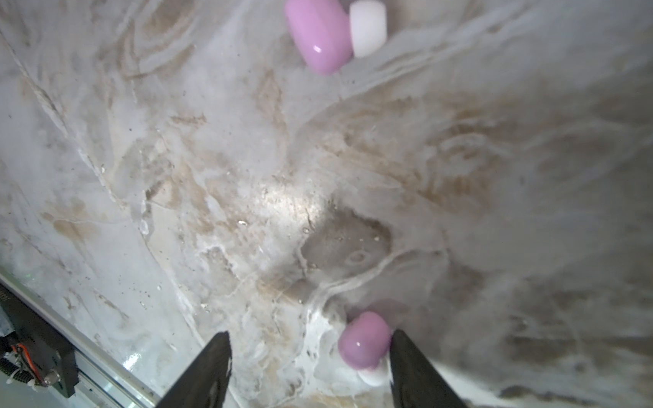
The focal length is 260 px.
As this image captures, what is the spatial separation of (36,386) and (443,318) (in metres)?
0.459

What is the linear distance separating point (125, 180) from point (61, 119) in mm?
50

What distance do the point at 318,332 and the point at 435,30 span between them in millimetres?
110

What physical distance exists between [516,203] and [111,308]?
23.6 cm

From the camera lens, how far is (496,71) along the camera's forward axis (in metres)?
0.067

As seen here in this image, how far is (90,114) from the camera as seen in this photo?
0.120 m

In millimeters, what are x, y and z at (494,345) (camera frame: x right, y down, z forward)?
(55, 44, 89)

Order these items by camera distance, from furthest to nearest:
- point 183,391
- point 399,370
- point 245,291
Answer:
point 245,291, point 399,370, point 183,391

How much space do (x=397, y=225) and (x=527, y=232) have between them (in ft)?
0.114

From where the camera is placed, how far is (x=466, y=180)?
7.7 centimetres

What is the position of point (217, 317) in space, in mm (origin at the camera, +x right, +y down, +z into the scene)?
(-58, 56, 134)

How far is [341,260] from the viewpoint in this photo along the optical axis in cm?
9.9

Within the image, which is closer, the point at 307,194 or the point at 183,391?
the point at 183,391

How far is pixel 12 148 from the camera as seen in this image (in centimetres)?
15.4

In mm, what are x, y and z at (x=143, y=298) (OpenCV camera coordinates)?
(-114, 55, 153)

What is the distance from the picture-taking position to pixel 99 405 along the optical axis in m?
0.226

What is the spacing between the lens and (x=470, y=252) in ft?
0.271

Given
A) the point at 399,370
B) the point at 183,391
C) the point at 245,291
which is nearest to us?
the point at 183,391

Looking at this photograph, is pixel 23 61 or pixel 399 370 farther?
pixel 23 61

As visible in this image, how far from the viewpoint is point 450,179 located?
78 mm

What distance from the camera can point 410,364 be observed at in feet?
0.257

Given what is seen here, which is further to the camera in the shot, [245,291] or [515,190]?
[245,291]
